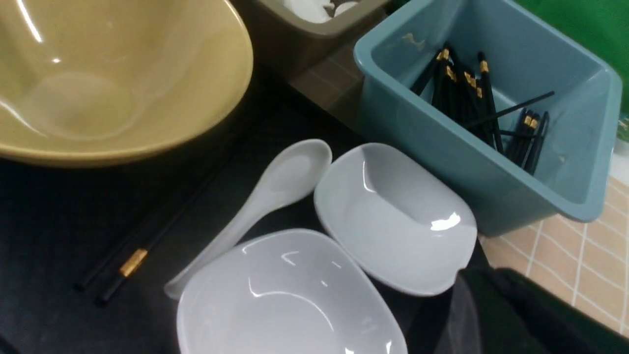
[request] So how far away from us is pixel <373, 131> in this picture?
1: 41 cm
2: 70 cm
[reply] 1
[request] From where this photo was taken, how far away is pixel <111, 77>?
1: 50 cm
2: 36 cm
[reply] 2
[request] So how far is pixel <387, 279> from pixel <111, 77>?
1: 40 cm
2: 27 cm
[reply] 2
